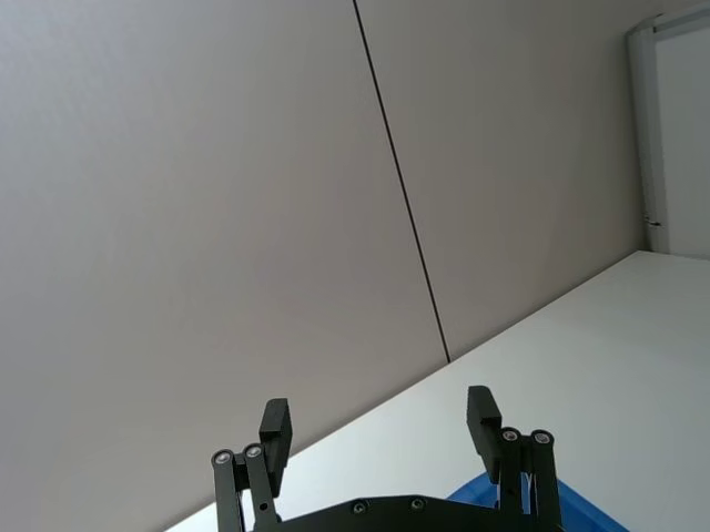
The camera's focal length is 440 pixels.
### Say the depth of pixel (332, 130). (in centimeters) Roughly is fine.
49

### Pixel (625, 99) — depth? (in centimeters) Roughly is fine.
68

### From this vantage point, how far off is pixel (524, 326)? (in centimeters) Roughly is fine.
63

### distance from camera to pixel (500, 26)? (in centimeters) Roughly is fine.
56

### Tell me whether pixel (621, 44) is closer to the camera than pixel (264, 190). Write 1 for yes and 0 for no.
0

